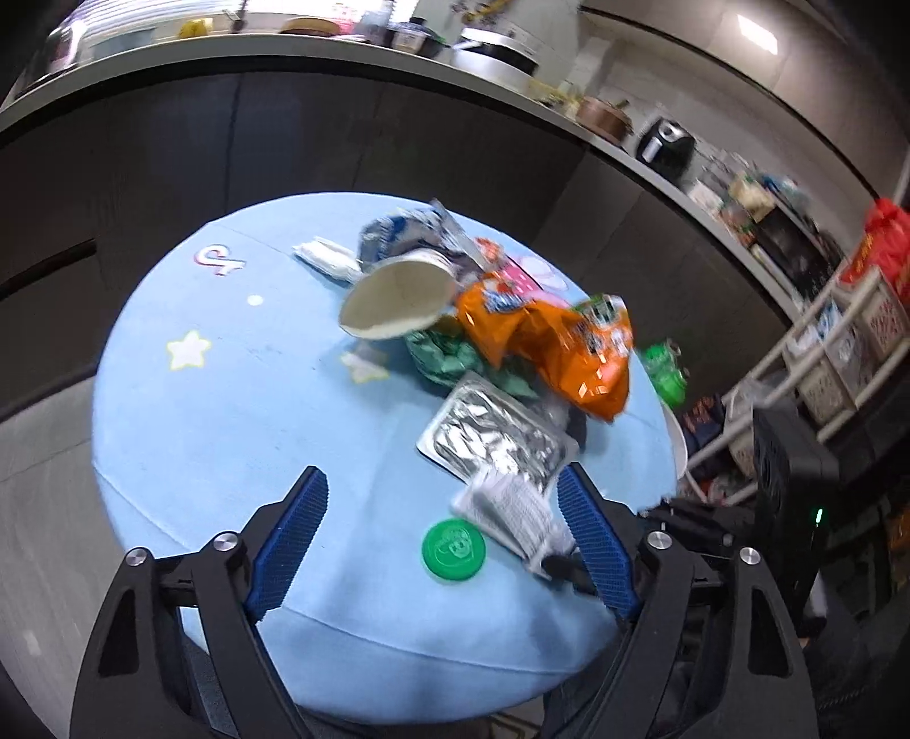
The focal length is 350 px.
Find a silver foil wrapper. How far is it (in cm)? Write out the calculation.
Pixel: (482, 427)
Endpoints: (441, 407), (550, 481)
Apparent span = √((550 − 441)² + (481 − 407)²) = 132 px
Physical span ≈ 9.3 cm
Distance = focal length × physical span / apparent span = 350 × 9.3 / 132 = 24.7 cm
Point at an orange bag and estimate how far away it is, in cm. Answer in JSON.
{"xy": [579, 350], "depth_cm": 24.3}
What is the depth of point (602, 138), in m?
1.189
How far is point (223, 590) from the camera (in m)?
0.053
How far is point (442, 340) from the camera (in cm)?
24.5
